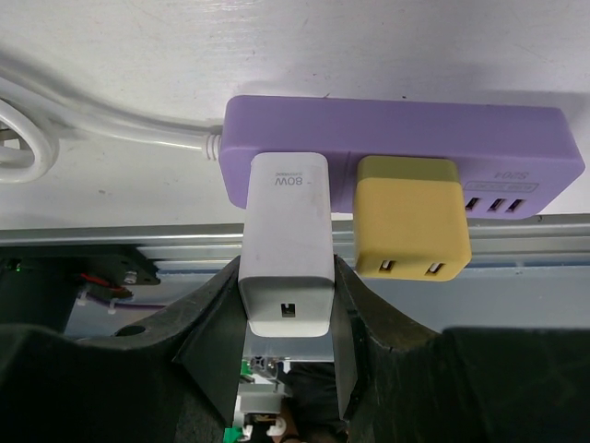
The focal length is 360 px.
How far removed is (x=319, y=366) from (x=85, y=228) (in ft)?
3.203

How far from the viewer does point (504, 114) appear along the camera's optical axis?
0.505 feet

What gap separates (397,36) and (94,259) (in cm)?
28.9

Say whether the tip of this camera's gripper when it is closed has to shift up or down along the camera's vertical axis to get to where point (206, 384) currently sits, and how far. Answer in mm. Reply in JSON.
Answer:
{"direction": "down", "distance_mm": 19}

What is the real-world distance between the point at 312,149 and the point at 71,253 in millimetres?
255

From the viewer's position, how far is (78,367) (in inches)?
1.65

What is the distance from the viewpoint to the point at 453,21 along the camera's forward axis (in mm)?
130

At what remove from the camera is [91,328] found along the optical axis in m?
0.556

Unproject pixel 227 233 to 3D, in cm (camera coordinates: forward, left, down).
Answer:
(27.7, 5.7, 1.1)

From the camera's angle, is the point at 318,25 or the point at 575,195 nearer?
the point at 318,25

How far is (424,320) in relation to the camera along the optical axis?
44.9 centimetres

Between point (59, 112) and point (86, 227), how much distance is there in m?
0.135

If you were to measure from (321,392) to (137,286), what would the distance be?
2.811 ft

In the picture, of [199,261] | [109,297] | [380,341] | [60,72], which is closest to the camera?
[380,341]

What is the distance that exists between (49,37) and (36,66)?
1.9cm

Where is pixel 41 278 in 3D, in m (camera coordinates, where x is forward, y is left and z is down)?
(0.305, 0.222, 0.050)

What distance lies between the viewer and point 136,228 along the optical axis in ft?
0.918

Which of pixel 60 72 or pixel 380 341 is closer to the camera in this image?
pixel 380 341

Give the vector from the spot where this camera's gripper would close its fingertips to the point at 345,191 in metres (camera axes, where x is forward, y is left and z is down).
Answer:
(0.015, -0.025, -0.031)

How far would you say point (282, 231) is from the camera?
12.4cm

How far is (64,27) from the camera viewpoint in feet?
0.449

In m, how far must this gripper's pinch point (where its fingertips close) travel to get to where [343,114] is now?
0.067

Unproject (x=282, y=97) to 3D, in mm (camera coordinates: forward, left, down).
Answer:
(163, 9, -55)

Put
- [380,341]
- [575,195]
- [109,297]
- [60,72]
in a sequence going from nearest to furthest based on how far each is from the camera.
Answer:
[380,341]
[60,72]
[575,195]
[109,297]

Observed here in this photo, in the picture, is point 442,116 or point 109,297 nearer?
point 442,116

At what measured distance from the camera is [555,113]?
158 mm

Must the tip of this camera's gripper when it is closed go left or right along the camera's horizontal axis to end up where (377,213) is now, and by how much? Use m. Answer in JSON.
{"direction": "right", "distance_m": 0.033}
